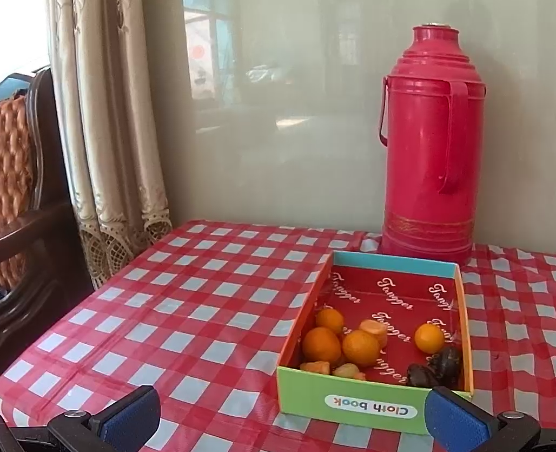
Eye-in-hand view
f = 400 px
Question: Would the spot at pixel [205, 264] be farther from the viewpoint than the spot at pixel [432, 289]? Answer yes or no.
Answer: Yes

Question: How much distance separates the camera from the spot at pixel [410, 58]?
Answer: 50.8 cm

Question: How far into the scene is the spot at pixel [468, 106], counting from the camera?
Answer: 47.6 cm

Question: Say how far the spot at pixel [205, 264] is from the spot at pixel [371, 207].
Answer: 31.7 cm

